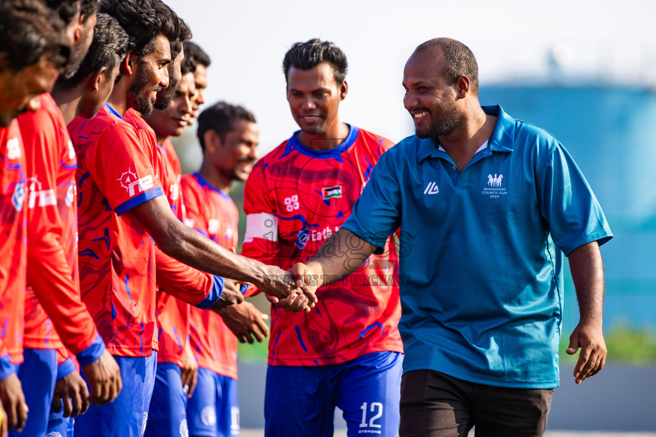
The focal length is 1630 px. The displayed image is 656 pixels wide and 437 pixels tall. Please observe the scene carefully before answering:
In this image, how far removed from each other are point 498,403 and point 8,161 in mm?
3241

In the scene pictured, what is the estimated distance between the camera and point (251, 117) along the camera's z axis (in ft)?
52.4

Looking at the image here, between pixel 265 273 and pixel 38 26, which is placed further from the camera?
pixel 265 273

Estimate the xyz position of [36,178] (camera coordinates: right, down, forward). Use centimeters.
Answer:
(-108, -15, 606)

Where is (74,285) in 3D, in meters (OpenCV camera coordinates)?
(-0.96, 0.25, 6.21)

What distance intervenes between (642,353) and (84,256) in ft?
110

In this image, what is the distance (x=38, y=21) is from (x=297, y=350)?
16.8ft

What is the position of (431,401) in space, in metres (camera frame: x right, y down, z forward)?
(0.51, 0.89, 7.97)

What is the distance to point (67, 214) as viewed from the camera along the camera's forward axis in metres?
6.59

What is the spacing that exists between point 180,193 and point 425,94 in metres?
1.60

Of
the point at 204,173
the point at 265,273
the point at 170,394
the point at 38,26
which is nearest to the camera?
the point at 38,26

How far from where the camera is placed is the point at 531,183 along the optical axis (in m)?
8.31

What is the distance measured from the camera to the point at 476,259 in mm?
8247

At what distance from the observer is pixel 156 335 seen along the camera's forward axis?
27.7 feet

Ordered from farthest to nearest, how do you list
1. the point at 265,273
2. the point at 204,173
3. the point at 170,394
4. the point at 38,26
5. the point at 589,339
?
the point at 204,173
the point at 170,394
the point at 265,273
the point at 589,339
the point at 38,26

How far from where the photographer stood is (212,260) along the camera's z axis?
863 centimetres

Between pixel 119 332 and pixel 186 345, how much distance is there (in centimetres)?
433

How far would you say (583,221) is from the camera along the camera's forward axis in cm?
806

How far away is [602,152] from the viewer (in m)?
57.6

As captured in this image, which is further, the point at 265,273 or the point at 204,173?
the point at 204,173

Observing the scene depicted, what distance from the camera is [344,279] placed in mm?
10251

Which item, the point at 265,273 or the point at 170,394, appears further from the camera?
the point at 170,394

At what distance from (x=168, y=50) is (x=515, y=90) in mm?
51800
